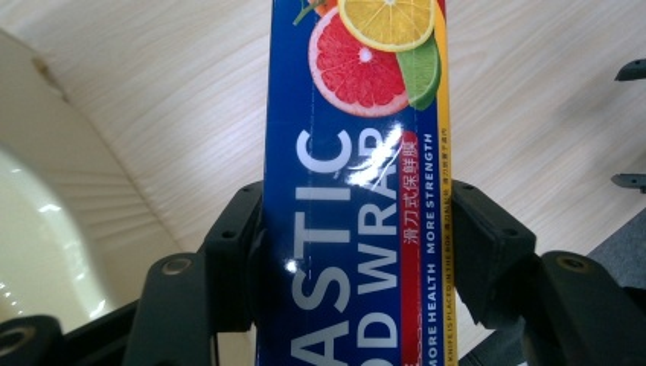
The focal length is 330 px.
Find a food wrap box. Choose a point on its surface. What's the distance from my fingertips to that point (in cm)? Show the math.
Where the fingertips would meet: at (351, 205), depth ~ 11.4 cm
Food wrap box: at (357, 301), depth ~ 8.5 cm
Ahead = object depth - fingertip depth = 8.5 - 11.4 = -2.9 cm
Right of the fingertips ~ -0.1 cm
Down from the fingertips ~ 2.3 cm
Distance = sqrt(ahead**2 + right**2 + down**2) = sqrt((-2.9)**2 + (-0.1)**2 + 2.3**2) = 3.7 cm
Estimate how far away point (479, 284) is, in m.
0.078
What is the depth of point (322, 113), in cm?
9.2
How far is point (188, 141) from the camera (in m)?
0.293
